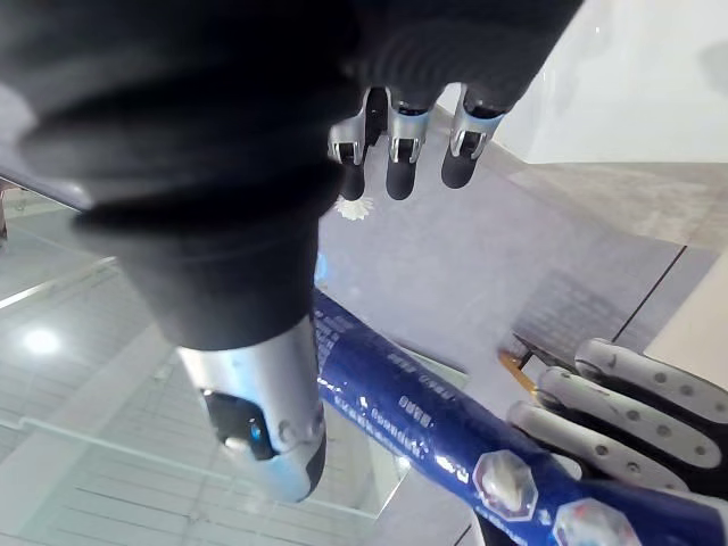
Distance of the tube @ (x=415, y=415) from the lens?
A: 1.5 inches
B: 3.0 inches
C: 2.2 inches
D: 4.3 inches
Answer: D
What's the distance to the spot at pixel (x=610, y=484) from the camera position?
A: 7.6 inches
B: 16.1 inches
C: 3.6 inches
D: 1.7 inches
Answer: C
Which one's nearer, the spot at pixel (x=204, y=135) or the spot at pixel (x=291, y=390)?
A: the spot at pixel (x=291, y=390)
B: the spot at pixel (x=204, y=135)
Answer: B
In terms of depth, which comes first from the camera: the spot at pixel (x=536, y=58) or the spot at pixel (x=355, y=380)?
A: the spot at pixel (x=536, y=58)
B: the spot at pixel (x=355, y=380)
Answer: A
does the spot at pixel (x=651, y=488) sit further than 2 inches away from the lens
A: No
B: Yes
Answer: B
